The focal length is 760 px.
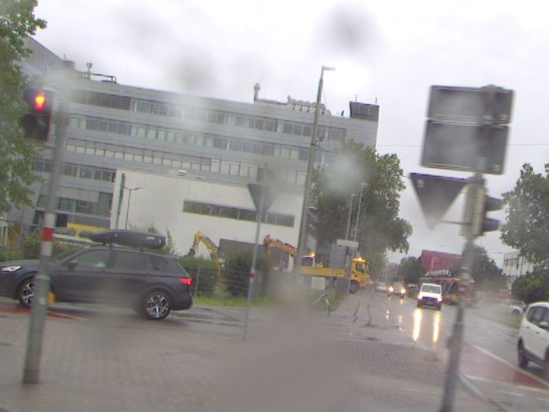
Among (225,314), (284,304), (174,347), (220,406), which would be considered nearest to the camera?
(220,406)

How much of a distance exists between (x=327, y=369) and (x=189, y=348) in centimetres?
255

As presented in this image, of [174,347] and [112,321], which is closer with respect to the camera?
[174,347]

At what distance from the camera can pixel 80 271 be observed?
1867 cm

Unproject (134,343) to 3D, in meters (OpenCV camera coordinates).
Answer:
(-2.42, 2.34, 13.60)

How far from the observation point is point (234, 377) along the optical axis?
1078cm

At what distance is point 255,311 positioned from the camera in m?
27.5

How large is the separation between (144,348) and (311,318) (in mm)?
15184

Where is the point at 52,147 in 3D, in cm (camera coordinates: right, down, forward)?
(-239, -58, 889)

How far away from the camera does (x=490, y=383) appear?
534 inches

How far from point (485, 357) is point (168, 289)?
338 inches

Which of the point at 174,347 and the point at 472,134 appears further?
the point at 174,347

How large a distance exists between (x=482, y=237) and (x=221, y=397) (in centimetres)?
395

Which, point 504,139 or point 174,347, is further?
point 174,347

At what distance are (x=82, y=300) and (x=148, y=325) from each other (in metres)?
1.89

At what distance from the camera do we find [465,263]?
1000 centimetres

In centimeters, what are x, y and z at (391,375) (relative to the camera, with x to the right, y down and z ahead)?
(215, 298, 1346)

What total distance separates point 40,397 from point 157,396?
1.29m

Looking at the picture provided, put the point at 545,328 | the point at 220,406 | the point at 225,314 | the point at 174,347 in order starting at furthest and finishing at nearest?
the point at 225,314 > the point at 545,328 > the point at 174,347 > the point at 220,406

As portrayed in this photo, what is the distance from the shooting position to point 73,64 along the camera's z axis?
29.8 ft

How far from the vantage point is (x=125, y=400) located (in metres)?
8.33

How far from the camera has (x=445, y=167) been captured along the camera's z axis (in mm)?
10394

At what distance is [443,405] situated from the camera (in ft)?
32.0
